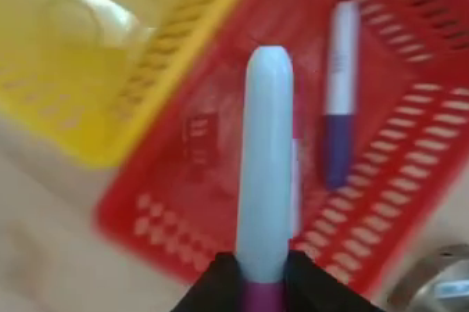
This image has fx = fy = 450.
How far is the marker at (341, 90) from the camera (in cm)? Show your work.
Physical size ≈ 8.6 cm
Edges: (336, 188), (346, 2)
Size in pixels = √((346 - 336)² + (188 - 2)²) = 186 px
Depth = focal length × physical size / size in pixels = 450 × 8.6 / 186 = 20.8 cm
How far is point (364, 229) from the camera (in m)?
0.203
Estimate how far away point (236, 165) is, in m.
0.218
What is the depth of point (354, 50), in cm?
20.9
